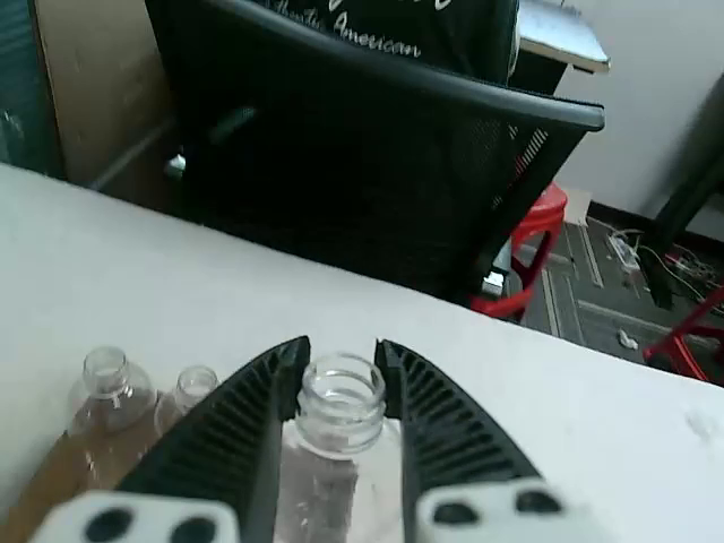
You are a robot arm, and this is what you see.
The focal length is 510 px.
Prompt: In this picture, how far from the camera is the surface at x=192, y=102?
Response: Roughly 0.62 metres

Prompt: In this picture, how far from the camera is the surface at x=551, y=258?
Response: Roughly 1.85 metres

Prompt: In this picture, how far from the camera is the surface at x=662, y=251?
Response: Roughly 2.02 metres

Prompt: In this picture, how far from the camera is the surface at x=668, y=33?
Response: Roughly 1.71 metres

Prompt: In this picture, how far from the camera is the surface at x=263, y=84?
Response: Roughly 0.56 metres

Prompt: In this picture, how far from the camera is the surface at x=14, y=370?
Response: Roughly 0.35 metres

